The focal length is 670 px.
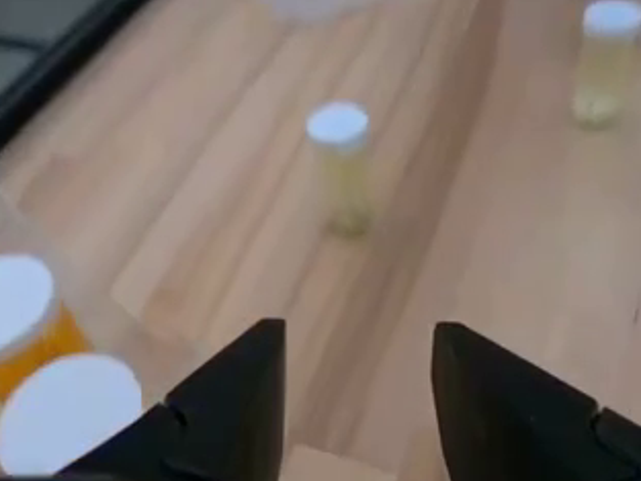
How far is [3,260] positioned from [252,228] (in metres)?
0.126

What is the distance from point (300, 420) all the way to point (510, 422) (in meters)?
0.198

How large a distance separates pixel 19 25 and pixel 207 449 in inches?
102.22

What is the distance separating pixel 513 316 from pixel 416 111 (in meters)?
0.147

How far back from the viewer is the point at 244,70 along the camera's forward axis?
43.2 cm

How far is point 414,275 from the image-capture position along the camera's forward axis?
0.304 m

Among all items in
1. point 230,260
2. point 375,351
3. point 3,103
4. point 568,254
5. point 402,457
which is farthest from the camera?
point 3,103

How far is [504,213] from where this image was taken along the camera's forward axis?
32.2 cm

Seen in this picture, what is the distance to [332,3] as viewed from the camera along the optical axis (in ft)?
1.501

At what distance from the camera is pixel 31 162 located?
0.398m

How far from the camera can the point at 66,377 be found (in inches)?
8.08

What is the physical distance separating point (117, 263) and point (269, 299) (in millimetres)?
85

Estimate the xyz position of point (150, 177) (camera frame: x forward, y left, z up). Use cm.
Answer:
(37.5, 9.7, 3.6)

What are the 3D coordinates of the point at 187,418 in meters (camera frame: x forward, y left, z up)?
(0.071, 0.014, -0.019)

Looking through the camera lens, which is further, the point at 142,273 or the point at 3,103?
the point at 3,103

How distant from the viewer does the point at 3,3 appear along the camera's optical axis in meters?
2.434

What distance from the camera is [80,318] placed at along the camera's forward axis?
31.3 cm

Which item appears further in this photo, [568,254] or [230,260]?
[230,260]

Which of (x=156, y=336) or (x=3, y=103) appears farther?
(x=3, y=103)

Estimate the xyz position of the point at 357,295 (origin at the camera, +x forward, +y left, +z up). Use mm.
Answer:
(301, -16, -25)

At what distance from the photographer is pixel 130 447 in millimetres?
65

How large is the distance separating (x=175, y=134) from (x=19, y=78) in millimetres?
124

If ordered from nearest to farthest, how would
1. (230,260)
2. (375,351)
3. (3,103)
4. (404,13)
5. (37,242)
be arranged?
(375,351) → (230,260) → (37,242) → (3,103) → (404,13)
